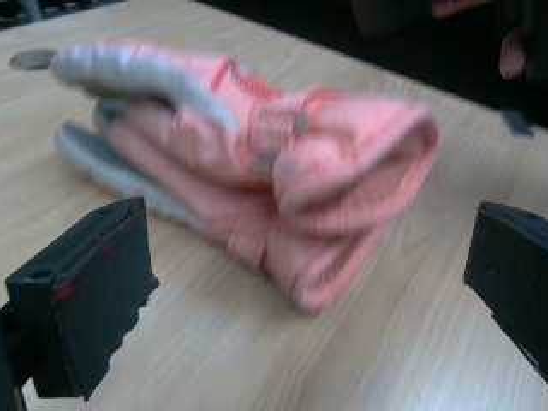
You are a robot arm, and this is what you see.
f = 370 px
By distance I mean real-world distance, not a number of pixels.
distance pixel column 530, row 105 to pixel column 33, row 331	47 centimeters
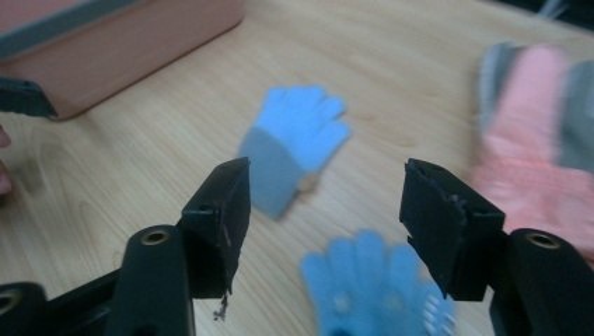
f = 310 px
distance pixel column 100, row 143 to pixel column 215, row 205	26 centimeters
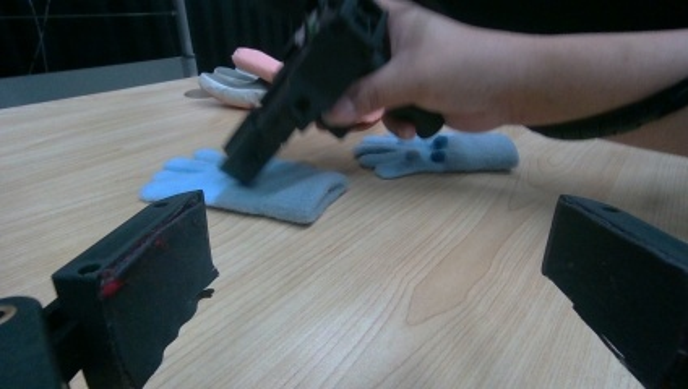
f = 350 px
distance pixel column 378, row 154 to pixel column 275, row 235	13 centimeters
